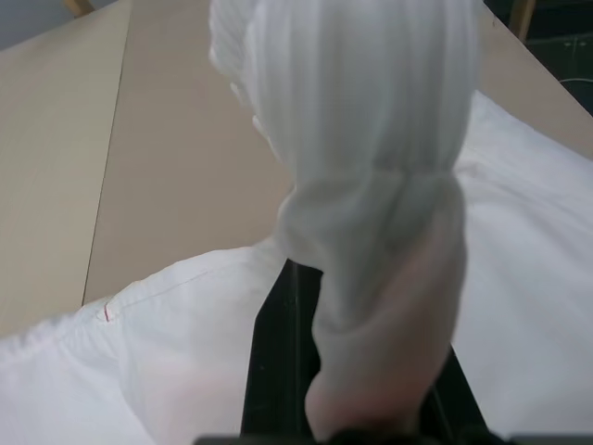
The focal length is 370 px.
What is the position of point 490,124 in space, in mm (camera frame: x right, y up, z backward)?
(124, 63, -230)

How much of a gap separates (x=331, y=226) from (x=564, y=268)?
0.556 ft

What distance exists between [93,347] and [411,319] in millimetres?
212

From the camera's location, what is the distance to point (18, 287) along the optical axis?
29.4 cm

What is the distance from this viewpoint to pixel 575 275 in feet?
0.596

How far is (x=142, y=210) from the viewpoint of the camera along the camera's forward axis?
29.9 cm

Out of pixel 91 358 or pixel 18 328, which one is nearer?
pixel 91 358

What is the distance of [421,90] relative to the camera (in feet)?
0.256

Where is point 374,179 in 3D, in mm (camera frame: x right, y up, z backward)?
(17, 9, -78)

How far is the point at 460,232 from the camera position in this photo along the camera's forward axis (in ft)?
0.271

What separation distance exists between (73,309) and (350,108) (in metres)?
0.269

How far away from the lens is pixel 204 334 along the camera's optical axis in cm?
19.9

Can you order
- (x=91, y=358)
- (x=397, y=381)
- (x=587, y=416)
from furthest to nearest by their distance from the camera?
(x=91, y=358)
(x=587, y=416)
(x=397, y=381)

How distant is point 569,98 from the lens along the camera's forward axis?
0.239 m

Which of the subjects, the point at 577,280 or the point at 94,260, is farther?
the point at 94,260

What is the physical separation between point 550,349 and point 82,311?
0.272m

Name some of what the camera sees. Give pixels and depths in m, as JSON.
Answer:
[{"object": "bunched cloth", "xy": [370, 186], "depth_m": 0.077}]

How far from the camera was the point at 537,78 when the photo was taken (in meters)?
0.256
